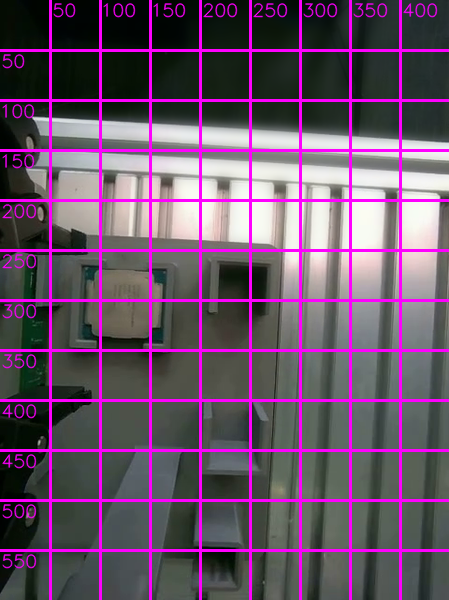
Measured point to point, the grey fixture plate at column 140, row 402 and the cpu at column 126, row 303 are 69 millimeters apart.
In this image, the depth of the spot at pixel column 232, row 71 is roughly 1108 millimeters.
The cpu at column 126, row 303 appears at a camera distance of 235 millimeters.
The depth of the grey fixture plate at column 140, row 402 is 250 millimeters.
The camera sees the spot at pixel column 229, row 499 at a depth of 252 millimeters.
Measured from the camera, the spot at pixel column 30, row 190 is 108 millimeters away.
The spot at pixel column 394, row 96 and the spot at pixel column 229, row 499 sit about 1267 millimeters from each other.
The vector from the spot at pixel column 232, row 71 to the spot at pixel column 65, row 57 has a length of 497 millimeters.
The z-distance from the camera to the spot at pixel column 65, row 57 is 1085 millimeters.
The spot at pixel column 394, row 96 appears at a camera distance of 1123 millimeters.
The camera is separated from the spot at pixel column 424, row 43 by 1126 millimeters.
